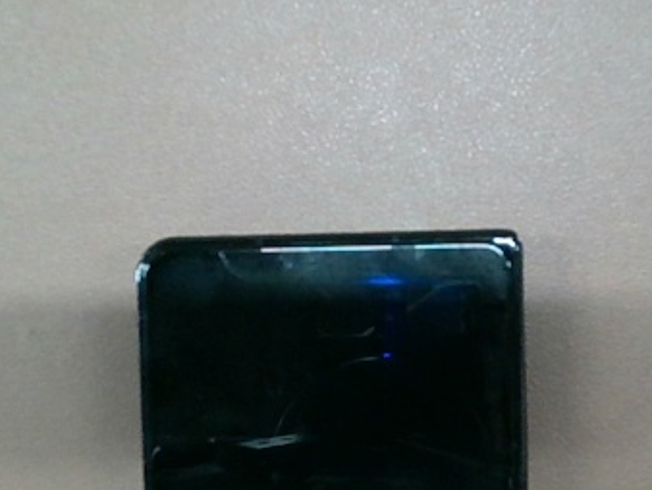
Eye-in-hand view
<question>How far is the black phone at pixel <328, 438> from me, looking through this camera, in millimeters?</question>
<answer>134</answer>
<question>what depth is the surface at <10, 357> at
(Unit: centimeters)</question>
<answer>15</answer>
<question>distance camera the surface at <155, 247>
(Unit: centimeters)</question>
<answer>14</answer>
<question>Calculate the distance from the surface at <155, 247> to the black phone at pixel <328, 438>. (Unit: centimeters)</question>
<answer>5</answer>
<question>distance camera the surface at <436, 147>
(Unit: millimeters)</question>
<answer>144</answer>
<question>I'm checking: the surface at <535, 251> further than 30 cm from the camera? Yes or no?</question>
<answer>No</answer>
